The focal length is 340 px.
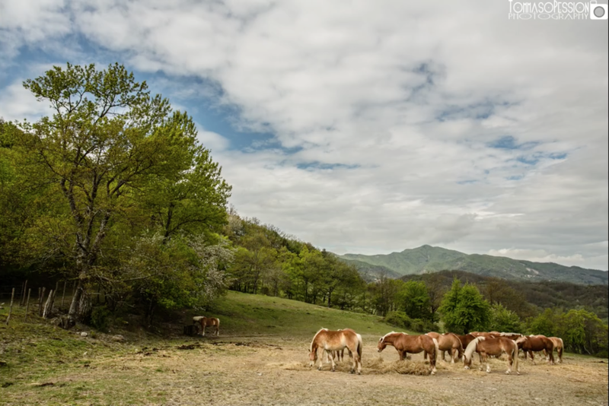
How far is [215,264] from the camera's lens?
27906 mm

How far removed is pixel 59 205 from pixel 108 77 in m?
8.32

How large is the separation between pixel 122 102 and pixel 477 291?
47669mm

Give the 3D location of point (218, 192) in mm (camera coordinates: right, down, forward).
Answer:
(-6738, -809, 26734)

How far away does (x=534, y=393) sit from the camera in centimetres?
1230

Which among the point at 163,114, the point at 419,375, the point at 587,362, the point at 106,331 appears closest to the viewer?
the point at 419,375

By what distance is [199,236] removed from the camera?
87.3 ft

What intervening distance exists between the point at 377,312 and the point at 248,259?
34546 mm

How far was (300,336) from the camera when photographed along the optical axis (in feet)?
99.3

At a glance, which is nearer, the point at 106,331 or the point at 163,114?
the point at 106,331

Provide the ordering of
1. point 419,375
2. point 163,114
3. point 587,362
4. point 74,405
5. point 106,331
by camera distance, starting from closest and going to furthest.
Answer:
point 74,405 → point 419,375 → point 106,331 → point 163,114 → point 587,362

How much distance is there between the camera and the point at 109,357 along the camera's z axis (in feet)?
44.8

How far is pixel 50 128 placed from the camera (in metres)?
18.2

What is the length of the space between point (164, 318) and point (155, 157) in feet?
47.2

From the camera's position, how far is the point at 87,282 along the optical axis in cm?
1817

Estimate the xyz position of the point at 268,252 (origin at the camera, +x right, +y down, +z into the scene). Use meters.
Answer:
(-7.74, 10.67, 72.75)

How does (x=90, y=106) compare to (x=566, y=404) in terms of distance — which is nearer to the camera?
(x=566, y=404)

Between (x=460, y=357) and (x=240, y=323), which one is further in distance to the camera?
(x=240, y=323)

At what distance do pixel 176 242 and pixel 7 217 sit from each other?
32.6 feet

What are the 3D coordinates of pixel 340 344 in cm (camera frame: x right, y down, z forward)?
(152, 599, 1433)

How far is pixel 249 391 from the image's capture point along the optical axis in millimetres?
9688

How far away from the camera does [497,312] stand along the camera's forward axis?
5253 centimetres

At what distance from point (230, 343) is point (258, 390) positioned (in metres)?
13.6
